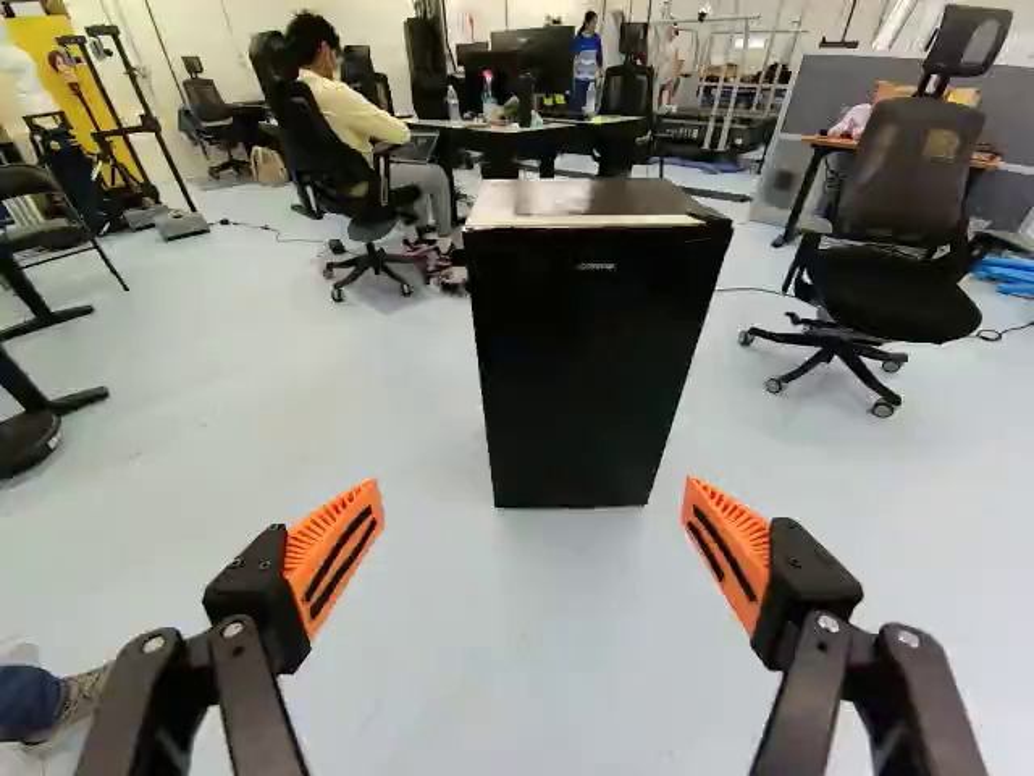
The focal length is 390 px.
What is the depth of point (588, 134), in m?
2.21
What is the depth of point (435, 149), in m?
2.34
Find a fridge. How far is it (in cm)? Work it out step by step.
Location: (590, 364)
Endpoints: (475, 339), (698, 339)
Apparent size = 698 − 475 = 223 px
True size ≈ 45.9 cm
Depth = focal length × true size ÷ apparent size = 390 × 45.9 ÷ 223 = 80.3 cm
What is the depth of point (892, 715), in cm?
9.5
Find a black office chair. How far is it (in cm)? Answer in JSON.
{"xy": [897, 243], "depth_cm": 140.5}
